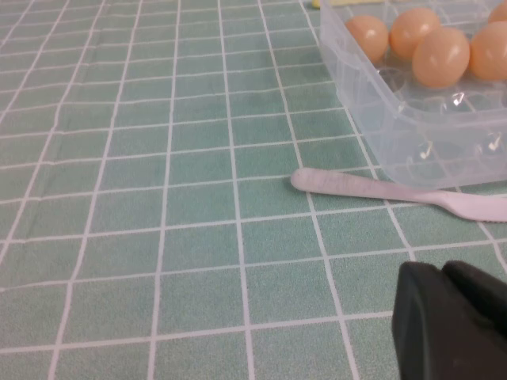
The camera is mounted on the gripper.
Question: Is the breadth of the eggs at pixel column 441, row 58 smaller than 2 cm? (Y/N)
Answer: N.

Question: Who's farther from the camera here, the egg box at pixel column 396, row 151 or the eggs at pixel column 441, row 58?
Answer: The eggs.

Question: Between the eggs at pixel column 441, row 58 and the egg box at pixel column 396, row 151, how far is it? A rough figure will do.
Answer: 0.13 m.

